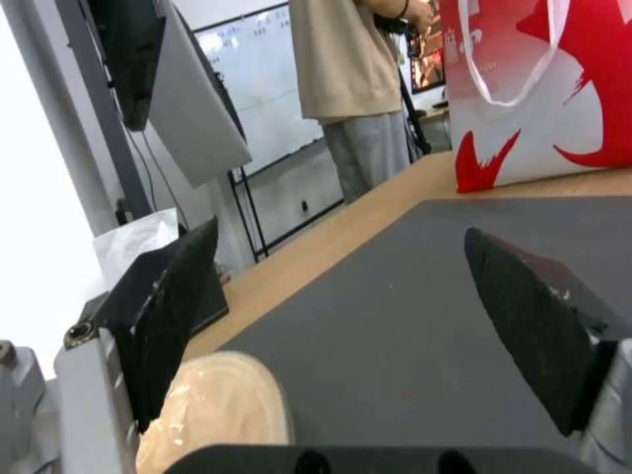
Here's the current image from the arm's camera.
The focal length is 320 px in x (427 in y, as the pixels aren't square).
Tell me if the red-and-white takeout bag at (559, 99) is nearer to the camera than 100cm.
yep
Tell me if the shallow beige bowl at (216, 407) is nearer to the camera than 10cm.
nope
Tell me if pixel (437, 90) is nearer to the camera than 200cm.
yep
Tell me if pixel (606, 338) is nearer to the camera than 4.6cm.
nope
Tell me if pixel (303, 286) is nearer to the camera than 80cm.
yep
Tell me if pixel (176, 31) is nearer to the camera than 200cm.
yep
